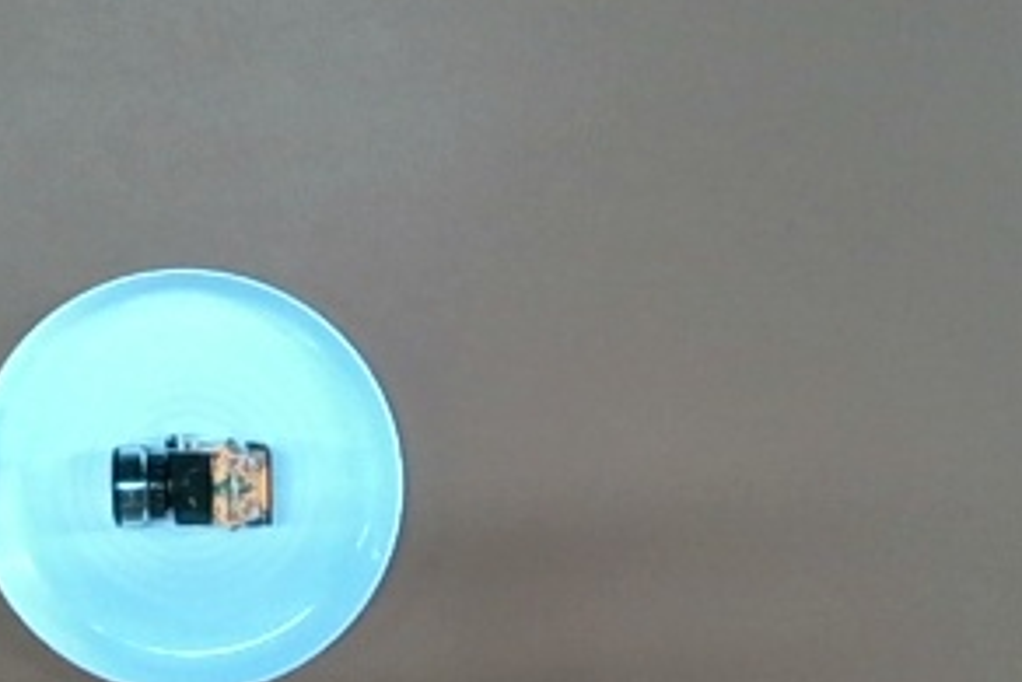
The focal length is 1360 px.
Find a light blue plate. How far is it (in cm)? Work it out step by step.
Pixel: (162, 610)
Edge pixels: (34, 329), (338, 633)
Span in pixels = sqrt((338 - 34)^2 + (633 - 329)^2) = 430 px
True span: about 18.4 cm
Distance = focal length * true span / span in pixels = 1360 * 18.4 / 430 = 58.2 cm
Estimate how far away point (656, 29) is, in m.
0.57
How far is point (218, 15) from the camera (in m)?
0.56
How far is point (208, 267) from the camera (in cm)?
57.9
